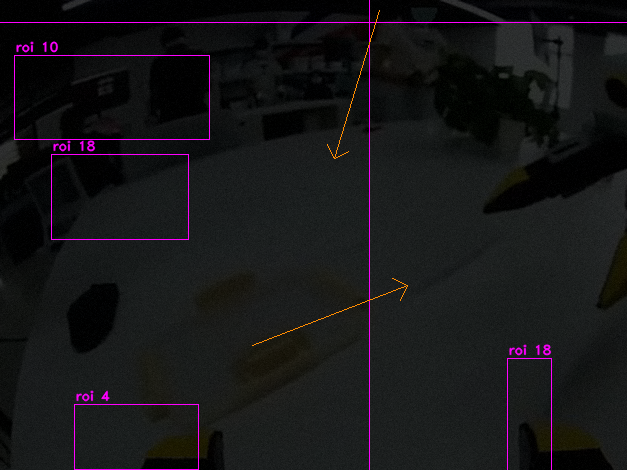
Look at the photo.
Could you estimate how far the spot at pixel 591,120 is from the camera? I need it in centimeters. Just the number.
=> 17.3
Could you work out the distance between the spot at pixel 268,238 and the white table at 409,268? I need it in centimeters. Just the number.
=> 18.6
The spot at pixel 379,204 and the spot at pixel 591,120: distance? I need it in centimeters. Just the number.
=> 33.2
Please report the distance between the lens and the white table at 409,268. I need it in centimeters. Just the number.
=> 31.9
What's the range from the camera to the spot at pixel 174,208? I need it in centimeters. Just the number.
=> 58.6
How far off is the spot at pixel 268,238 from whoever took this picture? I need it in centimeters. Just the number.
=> 41.3
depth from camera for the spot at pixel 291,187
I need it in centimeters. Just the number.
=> 58.9
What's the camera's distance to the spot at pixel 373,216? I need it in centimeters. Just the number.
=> 44.1
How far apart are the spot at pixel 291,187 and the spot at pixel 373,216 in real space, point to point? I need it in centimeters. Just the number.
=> 20.3
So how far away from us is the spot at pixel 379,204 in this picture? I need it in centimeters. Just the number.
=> 47.7
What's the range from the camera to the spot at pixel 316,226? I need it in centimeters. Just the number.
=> 43.0
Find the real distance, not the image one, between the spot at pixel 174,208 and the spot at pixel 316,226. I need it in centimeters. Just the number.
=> 32.4
